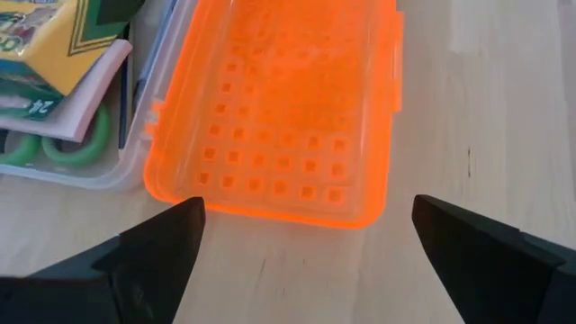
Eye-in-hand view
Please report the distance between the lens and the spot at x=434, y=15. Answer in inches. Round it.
10 in.
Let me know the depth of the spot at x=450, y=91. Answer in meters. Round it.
0.23 m.
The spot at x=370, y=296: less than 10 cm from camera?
No.
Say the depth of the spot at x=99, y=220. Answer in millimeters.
178 mm.
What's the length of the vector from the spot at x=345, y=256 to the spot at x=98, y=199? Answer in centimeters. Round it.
16 cm.
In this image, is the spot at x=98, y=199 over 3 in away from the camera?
Yes.
